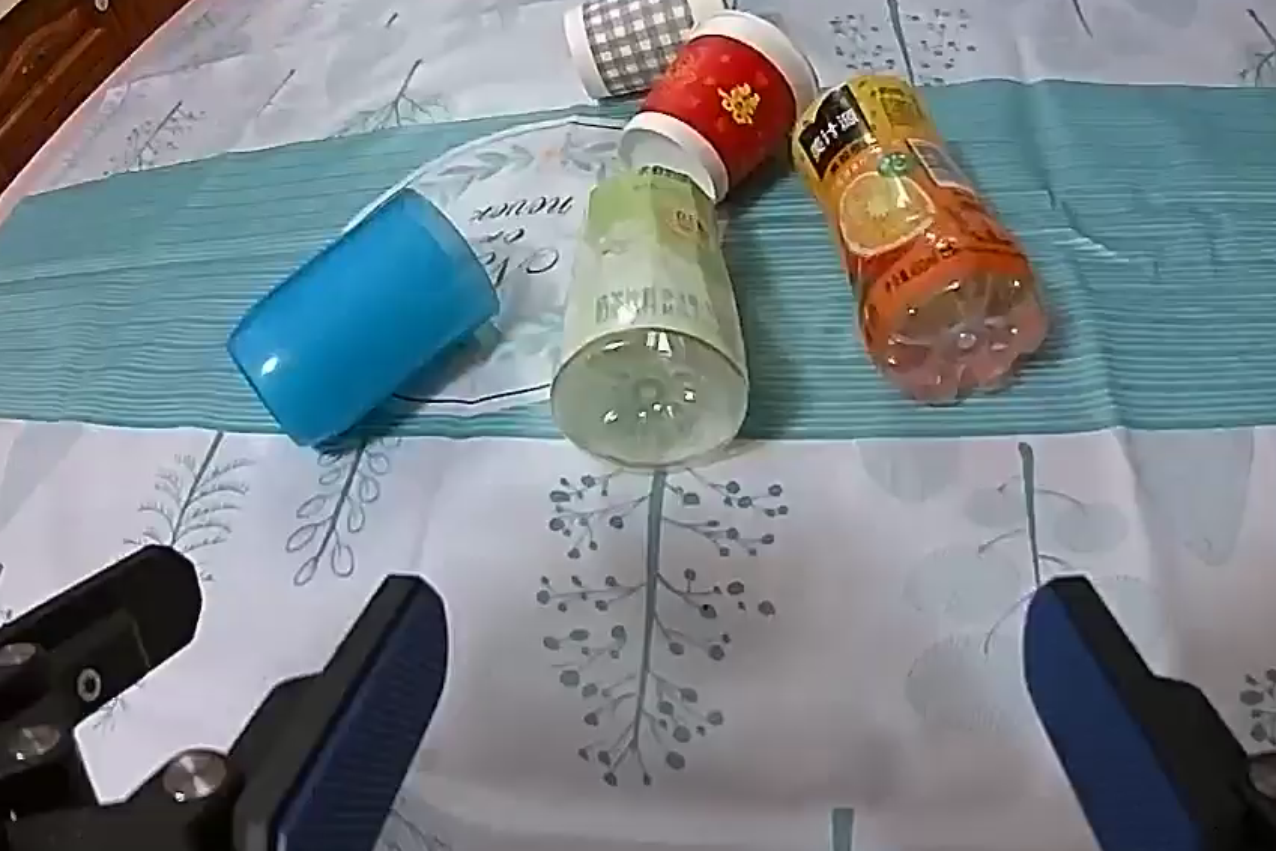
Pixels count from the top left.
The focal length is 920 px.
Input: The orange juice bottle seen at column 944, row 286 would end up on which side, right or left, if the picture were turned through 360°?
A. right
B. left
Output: A
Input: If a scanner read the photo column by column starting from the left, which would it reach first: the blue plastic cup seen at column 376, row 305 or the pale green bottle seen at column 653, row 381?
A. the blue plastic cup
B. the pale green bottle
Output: A
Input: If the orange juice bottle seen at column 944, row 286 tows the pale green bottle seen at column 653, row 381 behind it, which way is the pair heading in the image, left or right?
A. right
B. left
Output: A
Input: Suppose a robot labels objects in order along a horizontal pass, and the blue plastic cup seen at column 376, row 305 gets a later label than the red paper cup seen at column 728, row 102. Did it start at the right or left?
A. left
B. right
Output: B
